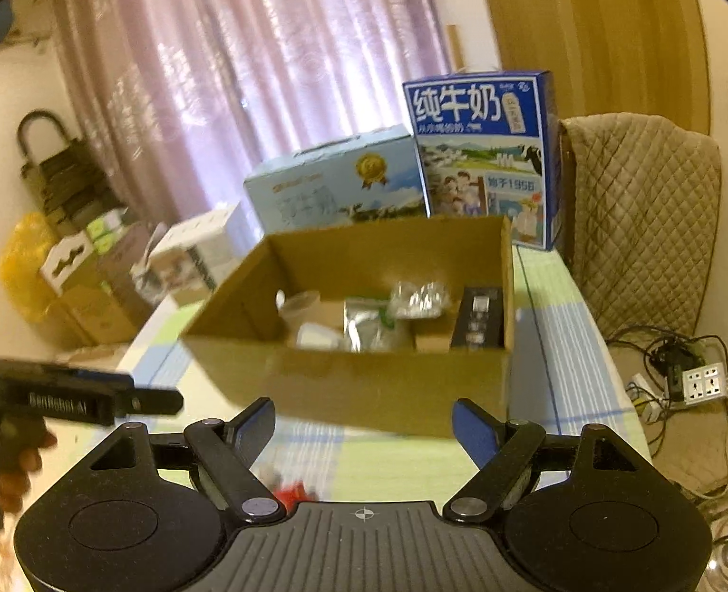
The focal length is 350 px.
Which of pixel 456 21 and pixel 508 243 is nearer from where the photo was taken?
pixel 508 243

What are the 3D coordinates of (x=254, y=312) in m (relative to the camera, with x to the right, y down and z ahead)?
(-0.147, 0.021, 0.463)

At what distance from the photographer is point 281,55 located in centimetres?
115.5

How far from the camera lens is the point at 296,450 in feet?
1.136

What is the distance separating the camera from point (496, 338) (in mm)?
296

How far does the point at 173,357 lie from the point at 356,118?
1170mm

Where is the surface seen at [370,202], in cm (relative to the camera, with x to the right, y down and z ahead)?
(1.0, -14.6, 54.3)

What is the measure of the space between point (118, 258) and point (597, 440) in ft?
4.674

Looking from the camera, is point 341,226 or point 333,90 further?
point 333,90

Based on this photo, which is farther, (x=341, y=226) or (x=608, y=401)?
(x=341, y=226)

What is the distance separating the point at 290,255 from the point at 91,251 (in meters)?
1.363

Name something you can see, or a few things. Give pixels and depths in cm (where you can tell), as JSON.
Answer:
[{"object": "red toy", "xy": [294, 491], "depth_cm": 27.2}, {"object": "floor power strip", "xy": [702, 379]}, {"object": "yellow bag", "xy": [22, 265]}, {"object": "open cardboard box", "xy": [364, 389], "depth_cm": 29.3}]

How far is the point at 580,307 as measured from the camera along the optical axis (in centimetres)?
39.8

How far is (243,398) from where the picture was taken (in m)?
0.386

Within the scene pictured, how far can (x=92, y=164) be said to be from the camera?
1493 millimetres

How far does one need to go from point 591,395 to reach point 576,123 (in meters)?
0.442

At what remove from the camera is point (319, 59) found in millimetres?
1178

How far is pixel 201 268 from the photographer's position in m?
0.612
